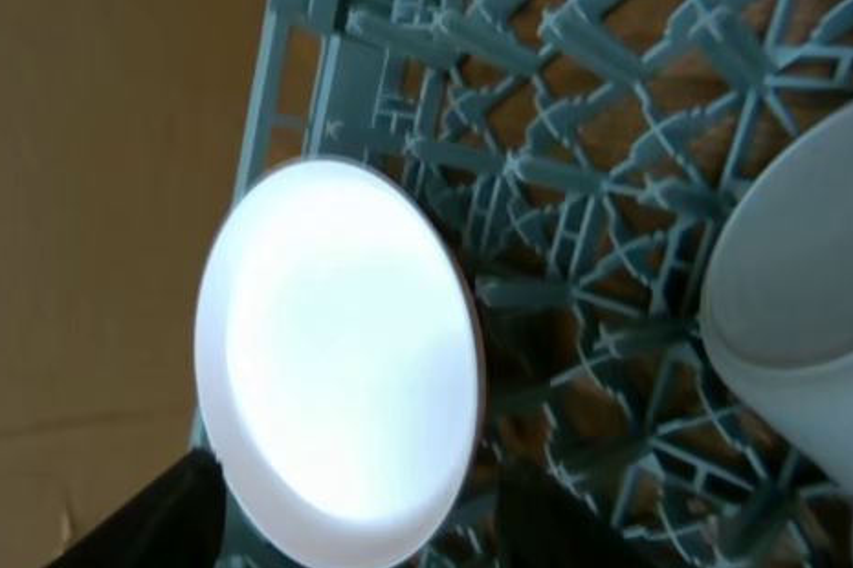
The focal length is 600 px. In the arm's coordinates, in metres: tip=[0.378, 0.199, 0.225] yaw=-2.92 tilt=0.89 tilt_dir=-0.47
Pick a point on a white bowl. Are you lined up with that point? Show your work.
White bowl: pixel (822, 316)
Going straight down, the gripper lands at: (701, 375)
Error right in the picture: about 0.050 m
Error up in the picture: about 0.026 m
Picture right, in the arm's axes = (cos(yaw), sin(yaw)) = (cos(-2.92), sin(-2.92)) = (-0.976, -0.220)
Picture up, in the arm's axes = (-sin(yaw), cos(yaw)) = (0.220, -0.976)
Move = error right * picture right + error up * picture up = 0.050 * (-0.976, -0.220) + 0.026 * (0.220, -0.976) = (-0.043, -0.036) m
Goal = tip + move = (0.378, 0.199) + (-0.043, -0.036) = (0.335, 0.163) m
Distance to move = sqrt((-0.043)^2 + (-0.036)^2) = 0.056 m
Lined up (within 0.02 m)? 0.056 >= 0.02, so no
